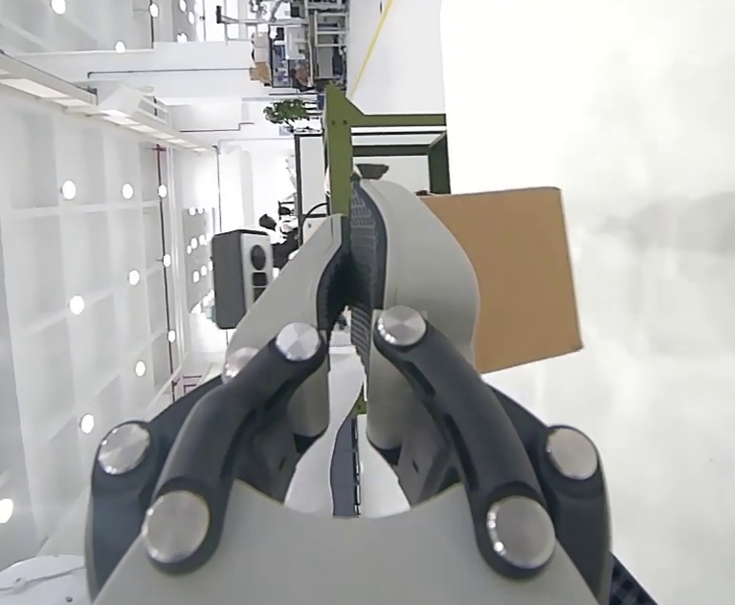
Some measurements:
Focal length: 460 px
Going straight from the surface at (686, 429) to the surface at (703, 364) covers 5.0 centimetres.
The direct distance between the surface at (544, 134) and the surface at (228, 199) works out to 691.4 centimetres.
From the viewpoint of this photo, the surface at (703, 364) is 27.2 centimetres away.
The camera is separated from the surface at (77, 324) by 559.0 centimetres.
